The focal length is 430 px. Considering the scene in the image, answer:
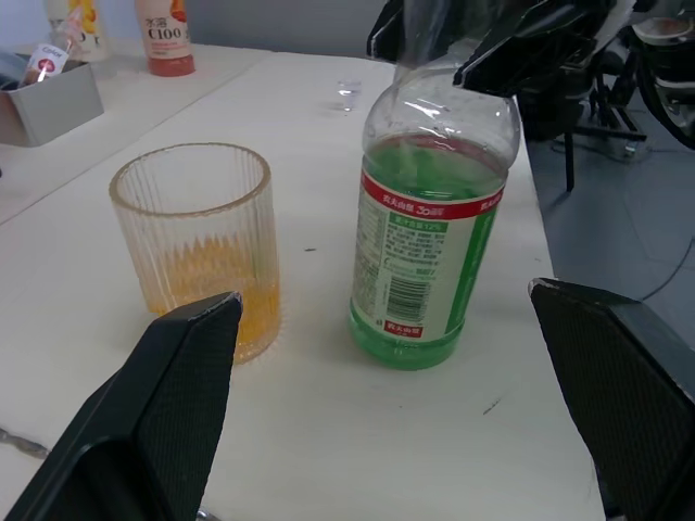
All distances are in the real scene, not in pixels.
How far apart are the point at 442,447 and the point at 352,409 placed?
44 mm

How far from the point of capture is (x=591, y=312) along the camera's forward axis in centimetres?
7.6

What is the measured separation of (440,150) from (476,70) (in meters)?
0.031

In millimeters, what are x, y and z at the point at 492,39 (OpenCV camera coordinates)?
(45, -68, 130)

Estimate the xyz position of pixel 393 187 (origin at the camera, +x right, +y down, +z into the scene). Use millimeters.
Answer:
(18, -28, 167)

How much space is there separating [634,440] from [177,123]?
0.496 meters

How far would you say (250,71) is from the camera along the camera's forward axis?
62.6cm

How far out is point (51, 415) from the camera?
197 millimetres

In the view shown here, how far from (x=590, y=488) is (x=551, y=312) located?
13.2 centimetres

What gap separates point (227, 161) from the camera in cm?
21.5

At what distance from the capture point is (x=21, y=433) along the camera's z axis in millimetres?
190

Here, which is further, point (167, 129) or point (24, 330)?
point (167, 129)

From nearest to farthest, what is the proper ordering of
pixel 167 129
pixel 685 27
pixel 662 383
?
pixel 662 383 → pixel 685 27 → pixel 167 129

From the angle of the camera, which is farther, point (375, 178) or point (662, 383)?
point (375, 178)

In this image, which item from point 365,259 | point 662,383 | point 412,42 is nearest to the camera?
point 662,383

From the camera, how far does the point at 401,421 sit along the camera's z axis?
0.653 feet

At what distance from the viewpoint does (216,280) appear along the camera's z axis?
0.619 feet

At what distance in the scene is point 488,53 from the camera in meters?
0.131

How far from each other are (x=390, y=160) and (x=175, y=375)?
0.122 metres

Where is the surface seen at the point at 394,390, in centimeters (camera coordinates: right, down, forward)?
(2.4, 6.5, 21.2)

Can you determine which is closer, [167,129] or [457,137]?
[457,137]

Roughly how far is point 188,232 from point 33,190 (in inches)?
10.66

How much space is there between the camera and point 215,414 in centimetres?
8.0
